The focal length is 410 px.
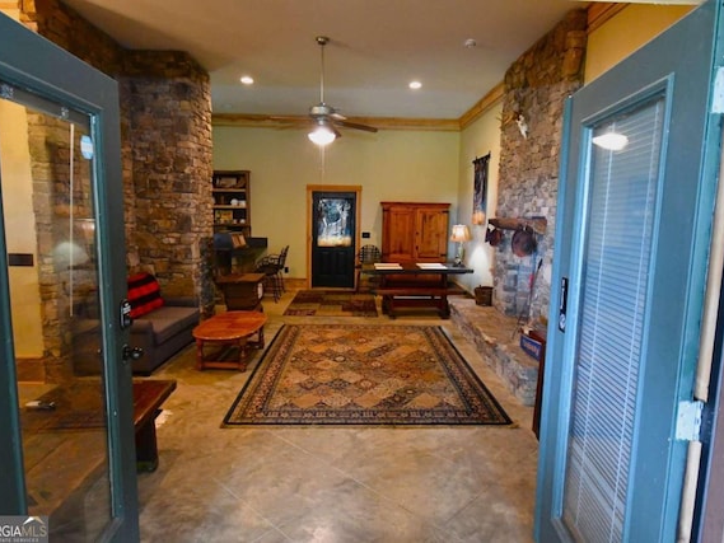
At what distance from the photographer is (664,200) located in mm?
1054

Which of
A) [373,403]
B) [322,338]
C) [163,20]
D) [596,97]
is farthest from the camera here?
[322,338]

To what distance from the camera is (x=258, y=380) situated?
12.4ft

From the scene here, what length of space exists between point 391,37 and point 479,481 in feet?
13.2

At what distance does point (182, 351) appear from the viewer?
15.0 feet

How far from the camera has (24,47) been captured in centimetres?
111

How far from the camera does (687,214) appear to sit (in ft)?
3.16

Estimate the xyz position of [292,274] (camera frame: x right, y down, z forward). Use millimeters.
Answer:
(-1438, 54, 8532)

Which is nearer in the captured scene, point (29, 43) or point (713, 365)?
point (713, 365)

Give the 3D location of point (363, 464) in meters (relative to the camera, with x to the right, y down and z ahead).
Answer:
(0.01, 1.19, 2.52)

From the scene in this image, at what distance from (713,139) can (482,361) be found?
3630 mm

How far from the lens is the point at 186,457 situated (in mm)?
2603

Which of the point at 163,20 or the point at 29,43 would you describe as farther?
the point at 163,20

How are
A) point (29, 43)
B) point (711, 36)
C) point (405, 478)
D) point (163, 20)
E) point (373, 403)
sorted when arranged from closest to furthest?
point (711, 36) < point (29, 43) < point (405, 478) < point (373, 403) < point (163, 20)

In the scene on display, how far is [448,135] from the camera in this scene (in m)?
8.22

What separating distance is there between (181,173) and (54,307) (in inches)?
150

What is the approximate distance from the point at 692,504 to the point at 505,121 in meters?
4.76

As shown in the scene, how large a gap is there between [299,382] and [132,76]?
4081 mm

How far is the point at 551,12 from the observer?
3.53 meters

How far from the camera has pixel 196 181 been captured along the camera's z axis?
5222 mm

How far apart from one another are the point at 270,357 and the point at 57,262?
289cm

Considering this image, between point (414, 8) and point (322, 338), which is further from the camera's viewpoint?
point (322, 338)

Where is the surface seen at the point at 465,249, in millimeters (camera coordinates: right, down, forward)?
(1953, -408, 7690)
